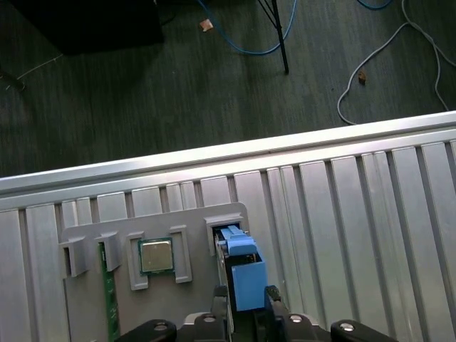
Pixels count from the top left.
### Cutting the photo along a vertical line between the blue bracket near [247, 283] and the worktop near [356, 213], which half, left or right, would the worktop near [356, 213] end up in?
Right

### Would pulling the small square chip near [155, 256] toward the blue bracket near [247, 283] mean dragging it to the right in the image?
Yes

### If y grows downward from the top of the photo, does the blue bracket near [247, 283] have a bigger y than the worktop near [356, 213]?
Yes

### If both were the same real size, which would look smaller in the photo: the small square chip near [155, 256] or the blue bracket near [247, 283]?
The small square chip

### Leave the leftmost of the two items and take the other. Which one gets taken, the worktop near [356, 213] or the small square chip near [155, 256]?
The worktop

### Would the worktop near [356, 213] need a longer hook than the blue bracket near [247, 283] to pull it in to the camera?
Yes

